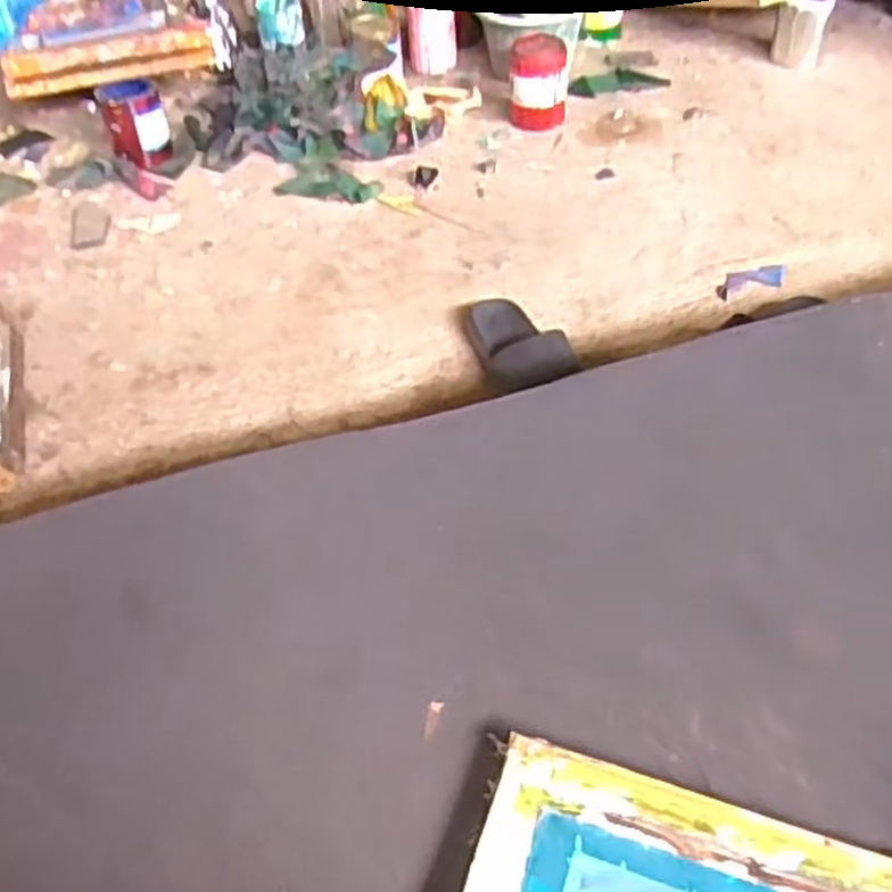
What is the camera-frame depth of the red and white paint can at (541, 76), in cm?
166.6
